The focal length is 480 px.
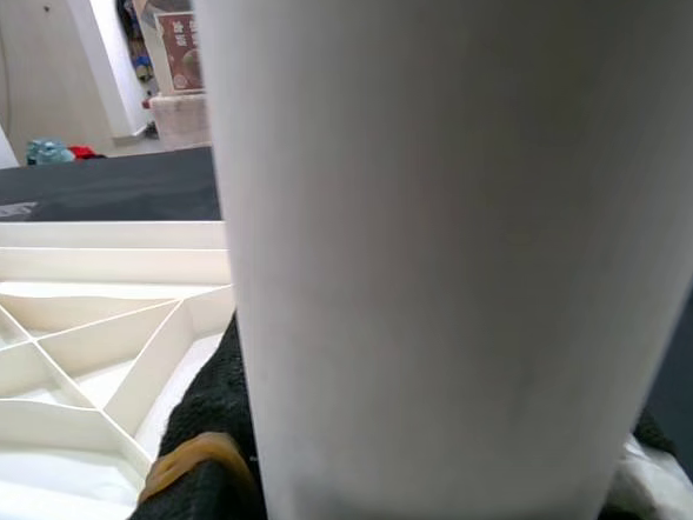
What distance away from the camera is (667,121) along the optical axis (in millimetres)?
37

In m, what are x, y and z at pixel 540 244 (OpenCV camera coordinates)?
(0.016, -0.001, 0.040)

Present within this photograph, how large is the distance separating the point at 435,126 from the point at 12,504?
0.21m

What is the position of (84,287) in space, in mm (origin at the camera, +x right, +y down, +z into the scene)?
(-188, 20, 339)

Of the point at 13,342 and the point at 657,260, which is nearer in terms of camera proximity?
the point at 657,260

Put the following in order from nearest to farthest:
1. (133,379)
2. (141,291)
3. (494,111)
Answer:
(494,111), (133,379), (141,291)

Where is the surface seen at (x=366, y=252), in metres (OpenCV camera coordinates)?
(0.002, -0.001, 0.043)

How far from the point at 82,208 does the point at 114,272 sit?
0.15 meters

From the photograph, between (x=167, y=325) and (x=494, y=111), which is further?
(x=167, y=325)

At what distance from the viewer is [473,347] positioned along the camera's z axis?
0.04 metres

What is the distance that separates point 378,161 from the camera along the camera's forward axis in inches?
1.55

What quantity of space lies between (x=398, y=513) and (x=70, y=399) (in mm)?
230

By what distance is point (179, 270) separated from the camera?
32.6 centimetres

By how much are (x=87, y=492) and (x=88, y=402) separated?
49 millimetres

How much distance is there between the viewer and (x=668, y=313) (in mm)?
50

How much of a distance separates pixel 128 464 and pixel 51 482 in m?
0.03

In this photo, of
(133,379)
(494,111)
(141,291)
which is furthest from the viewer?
(141,291)

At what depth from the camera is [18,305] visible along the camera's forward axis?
285 millimetres

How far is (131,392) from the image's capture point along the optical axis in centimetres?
21.6

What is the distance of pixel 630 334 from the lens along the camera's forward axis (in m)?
0.05

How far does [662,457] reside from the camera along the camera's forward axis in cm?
6.7

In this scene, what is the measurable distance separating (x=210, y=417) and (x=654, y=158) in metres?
0.06

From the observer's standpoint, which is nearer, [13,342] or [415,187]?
[415,187]
